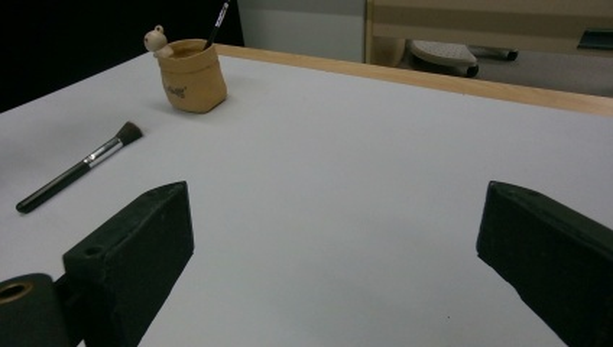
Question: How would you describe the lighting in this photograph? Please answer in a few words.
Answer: Dim and fairly even indoor lighting

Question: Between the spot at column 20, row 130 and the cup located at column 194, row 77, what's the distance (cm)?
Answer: about 26.6 centimeters

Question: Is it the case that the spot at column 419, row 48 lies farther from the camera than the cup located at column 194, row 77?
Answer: yes

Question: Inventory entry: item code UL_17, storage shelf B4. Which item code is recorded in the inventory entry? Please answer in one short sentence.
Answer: The recorded item code is UL_17.

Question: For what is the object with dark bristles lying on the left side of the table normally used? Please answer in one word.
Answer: Makeup

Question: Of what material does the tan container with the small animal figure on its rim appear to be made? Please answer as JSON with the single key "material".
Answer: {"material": "fabric"}

